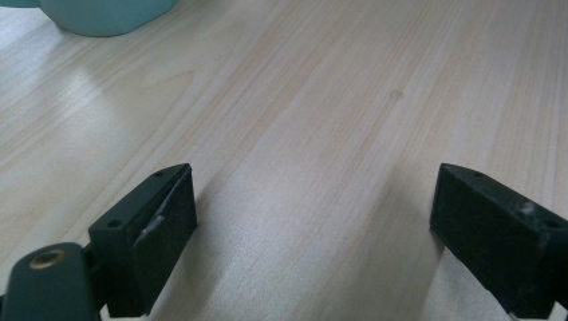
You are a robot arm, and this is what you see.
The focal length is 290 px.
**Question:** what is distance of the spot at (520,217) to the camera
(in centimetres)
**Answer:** 6.1 centimetres

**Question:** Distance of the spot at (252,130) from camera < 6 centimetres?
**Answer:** nope

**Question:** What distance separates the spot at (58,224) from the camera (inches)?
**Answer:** 4.0 inches

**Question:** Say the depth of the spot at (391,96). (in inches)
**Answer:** 5.1 inches

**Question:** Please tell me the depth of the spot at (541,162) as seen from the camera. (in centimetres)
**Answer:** 11.2 centimetres

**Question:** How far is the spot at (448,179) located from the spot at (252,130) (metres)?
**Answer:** 0.073 metres

